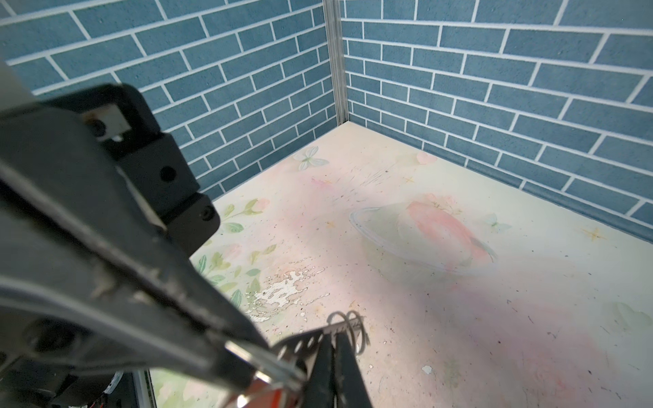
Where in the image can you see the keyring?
(310,341)

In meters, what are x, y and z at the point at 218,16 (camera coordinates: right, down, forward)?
(-0.239, -0.388, 0.484)

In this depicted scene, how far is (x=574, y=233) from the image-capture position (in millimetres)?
405

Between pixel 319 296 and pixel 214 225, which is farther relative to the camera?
pixel 319 296

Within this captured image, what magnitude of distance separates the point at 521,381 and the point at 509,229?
24.0cm

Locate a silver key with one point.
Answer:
[257,356]

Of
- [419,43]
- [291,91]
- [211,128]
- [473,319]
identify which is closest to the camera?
[473,319]

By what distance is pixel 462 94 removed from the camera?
0.50m

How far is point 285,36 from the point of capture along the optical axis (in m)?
0.59

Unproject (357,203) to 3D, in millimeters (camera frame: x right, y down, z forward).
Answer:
(57, -20, 522)

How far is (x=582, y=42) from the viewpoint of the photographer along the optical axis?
0.34 metres

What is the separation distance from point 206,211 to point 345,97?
0.77 m

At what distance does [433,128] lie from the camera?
23.43 inches

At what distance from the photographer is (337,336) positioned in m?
0.09

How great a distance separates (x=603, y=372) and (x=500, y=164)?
37.4cm

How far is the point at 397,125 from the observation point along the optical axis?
67.9 cm

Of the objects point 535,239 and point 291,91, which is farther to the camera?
point 291,91

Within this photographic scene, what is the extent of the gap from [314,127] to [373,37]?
296 millimetres

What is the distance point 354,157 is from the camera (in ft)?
2.10
